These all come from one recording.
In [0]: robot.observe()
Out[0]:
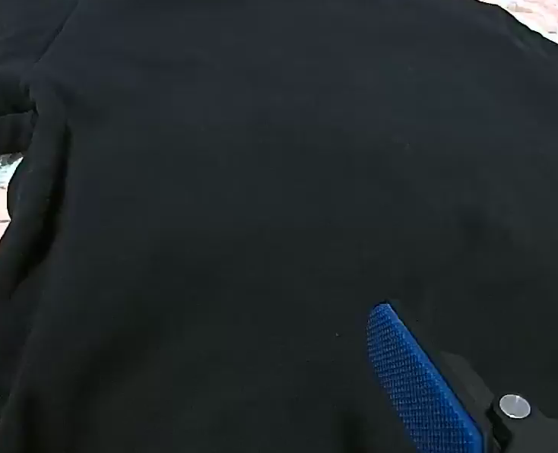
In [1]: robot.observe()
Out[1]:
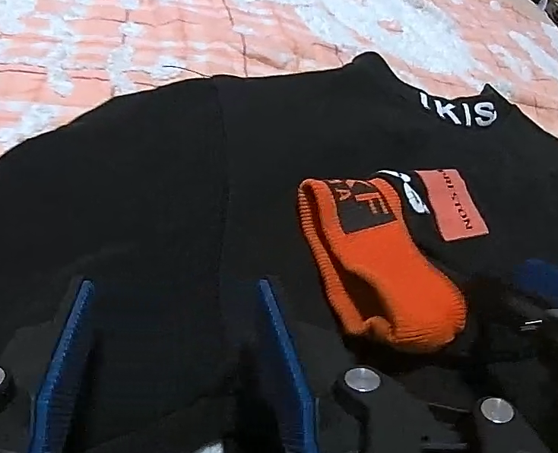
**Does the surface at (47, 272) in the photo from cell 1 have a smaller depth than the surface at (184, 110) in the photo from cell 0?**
Yep.

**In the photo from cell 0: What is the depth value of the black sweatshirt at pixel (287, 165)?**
216 millimeters.

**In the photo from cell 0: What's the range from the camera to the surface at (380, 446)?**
157 millimeters.

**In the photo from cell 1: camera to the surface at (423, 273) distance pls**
201 millimeters.

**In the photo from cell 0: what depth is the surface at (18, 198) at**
162 millimeters.

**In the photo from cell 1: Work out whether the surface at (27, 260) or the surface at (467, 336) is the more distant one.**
The surface at (467, 336).

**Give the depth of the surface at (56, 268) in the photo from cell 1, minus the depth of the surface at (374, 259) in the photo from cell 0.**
-46 millimeters.

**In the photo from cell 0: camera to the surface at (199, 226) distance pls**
185 millimeters.

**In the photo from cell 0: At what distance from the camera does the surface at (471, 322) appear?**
194 millimeters.

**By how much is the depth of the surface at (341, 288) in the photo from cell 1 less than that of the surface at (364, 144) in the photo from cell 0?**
42 millimeters.

